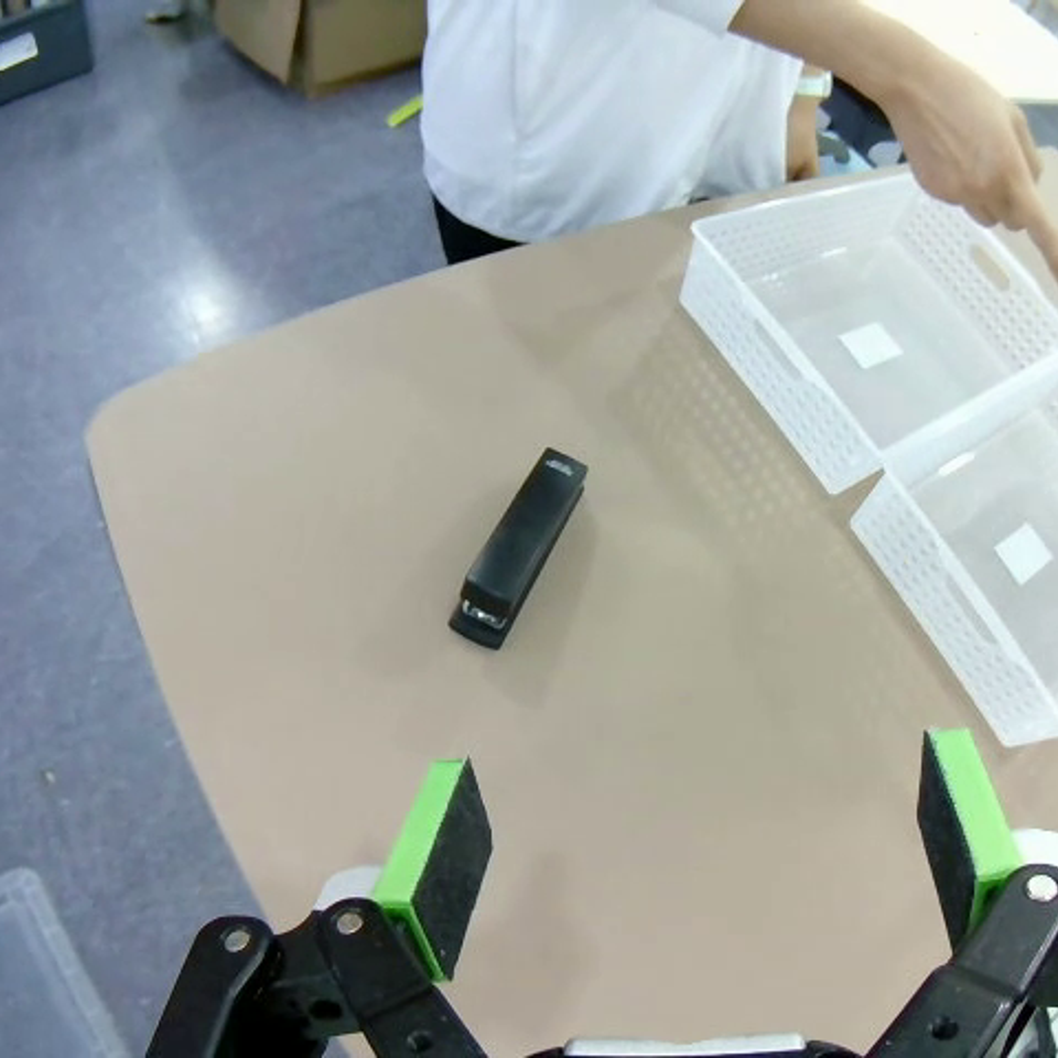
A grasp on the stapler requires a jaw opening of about 3.2 cm.
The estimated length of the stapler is 11.9 cm.
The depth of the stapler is 42.0 cm.
